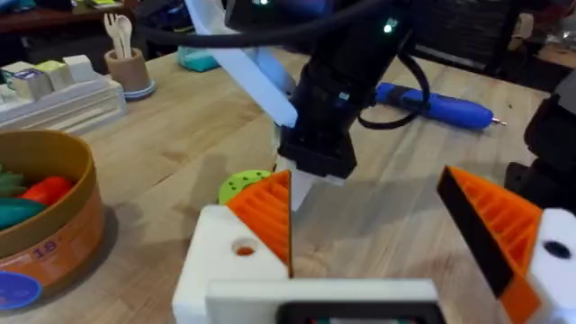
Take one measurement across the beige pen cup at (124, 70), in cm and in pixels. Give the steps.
Actual size ≈ 5.6 cm
Endpoints: (111, 75), (144, 64)
Apparent size = √((144 - 111)² + (75 - 64)²) = 35 px
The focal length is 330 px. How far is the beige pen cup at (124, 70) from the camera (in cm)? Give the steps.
Distance from the camera = focal length · actual size / apparent size = 330 · 5.6 / 35 = 52.8 cm
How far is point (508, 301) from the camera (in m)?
0.113
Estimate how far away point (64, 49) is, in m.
2.450
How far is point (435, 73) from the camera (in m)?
0.795
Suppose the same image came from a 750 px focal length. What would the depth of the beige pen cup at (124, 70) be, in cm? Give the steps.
Distance from the camera = focal length · actual size / apparent size = 750 · 5.6 / 35 = 120.0 cm
